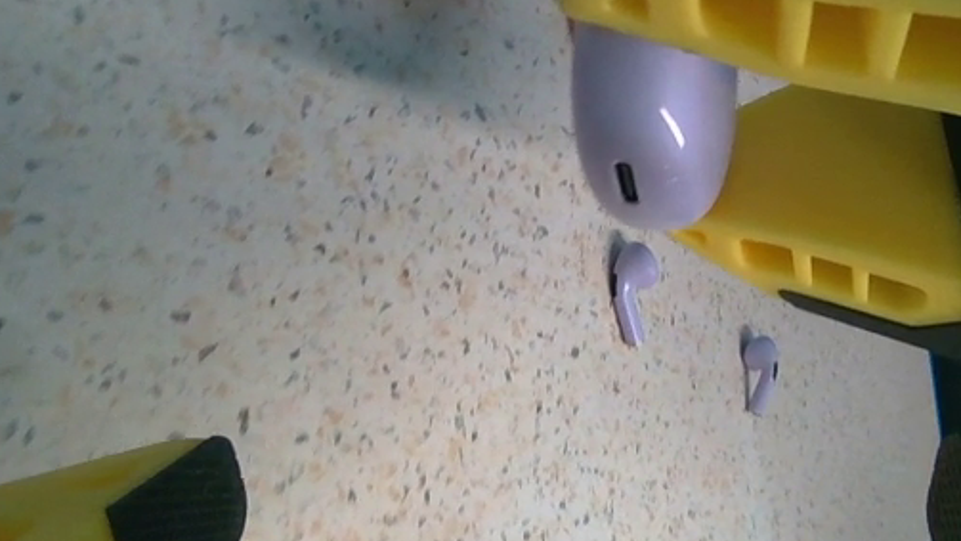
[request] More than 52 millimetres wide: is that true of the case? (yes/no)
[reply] no
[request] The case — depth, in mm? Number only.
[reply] 105
